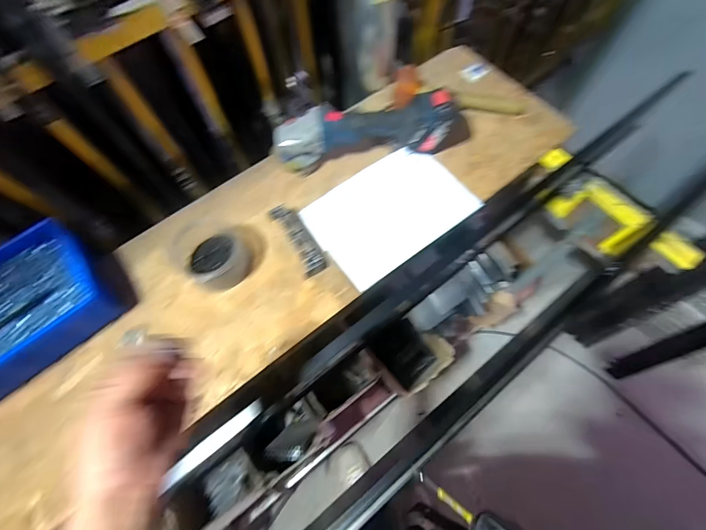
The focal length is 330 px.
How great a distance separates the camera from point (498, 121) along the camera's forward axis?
76.0 cm

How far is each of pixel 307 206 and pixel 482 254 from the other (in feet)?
2.092

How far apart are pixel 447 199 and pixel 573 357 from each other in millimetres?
1204

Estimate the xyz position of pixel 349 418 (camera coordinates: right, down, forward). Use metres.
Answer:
(-0.012, 0.564, 1.230)

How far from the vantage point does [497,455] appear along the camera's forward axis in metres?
1.378

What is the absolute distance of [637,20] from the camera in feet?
5.515

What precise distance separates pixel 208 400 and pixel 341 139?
0.514 m

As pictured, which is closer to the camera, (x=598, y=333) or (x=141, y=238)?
(x=141, y=238)

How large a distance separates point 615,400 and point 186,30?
1878mm

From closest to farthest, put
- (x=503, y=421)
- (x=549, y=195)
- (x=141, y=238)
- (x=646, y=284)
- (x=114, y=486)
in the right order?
(x=114, y=486) → (x=141, y=238) → (x=549, y=195) → (x=646, y=284) → (x=503, y=421)

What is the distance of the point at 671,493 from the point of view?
4.115 feet

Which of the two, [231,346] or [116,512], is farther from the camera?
[231,346]

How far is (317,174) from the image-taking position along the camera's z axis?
714mm

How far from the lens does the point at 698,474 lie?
1.257 m

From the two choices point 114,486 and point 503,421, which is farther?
point 503,421

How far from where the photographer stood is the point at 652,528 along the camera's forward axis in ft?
4.025

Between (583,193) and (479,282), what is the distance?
1.367 ft

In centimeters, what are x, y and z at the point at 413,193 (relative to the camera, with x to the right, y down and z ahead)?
(12.6, -14.9, 69.8)

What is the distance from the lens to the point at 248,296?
24.13 inches

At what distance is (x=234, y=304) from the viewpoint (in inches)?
24.07

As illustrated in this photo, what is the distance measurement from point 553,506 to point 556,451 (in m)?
0.196

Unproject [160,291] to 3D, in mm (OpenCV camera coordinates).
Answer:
(-354, 48, 613)

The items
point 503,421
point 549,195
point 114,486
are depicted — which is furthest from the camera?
point 503,421
